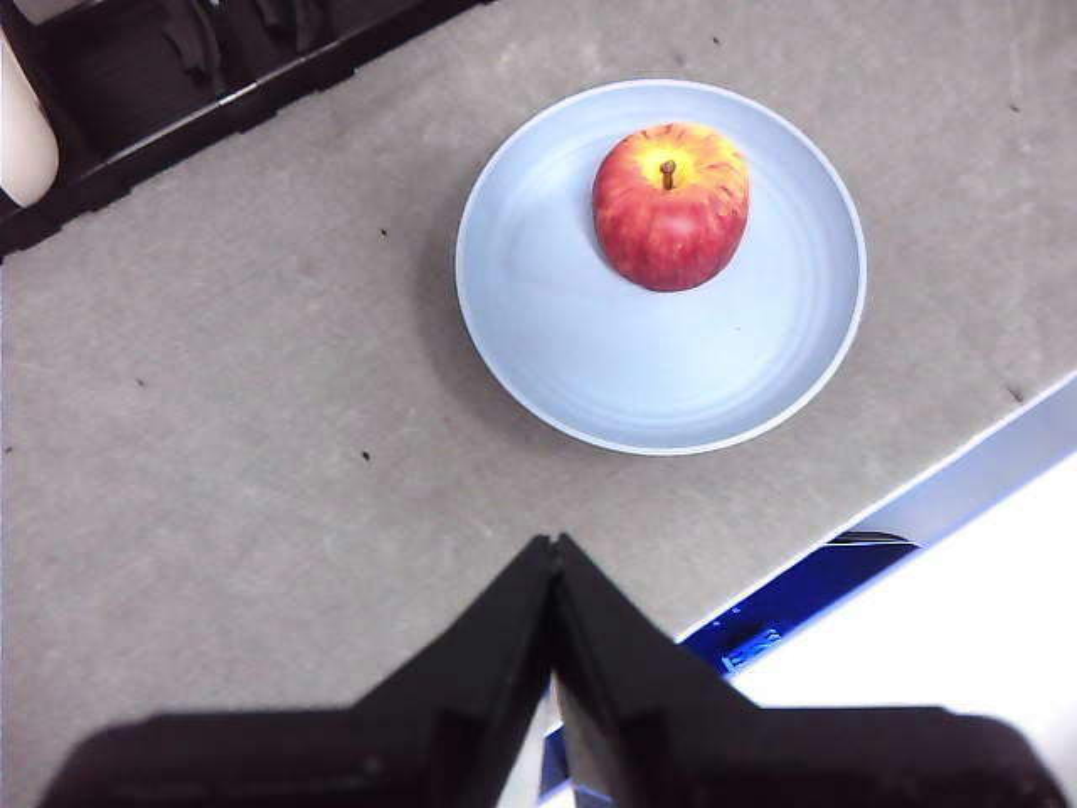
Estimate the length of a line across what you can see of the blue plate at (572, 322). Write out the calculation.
Physical span ≈ 19.9 cm
Edge pixels: (455, 267), (865, 267)
Apparent span = 865 − 455 = 410 px
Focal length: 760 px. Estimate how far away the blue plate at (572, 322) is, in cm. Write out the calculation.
Depth = focal length × physical span / apparent span = 760 × 19.9 / 410 = 36.9 cm
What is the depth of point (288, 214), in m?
0.41
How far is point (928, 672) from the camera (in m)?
0.34
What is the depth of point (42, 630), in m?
0.36
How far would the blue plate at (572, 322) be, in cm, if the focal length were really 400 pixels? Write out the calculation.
Depth = focal length × physical span / apparent span = 400 × 19.9 / 410 = 19.4 cm
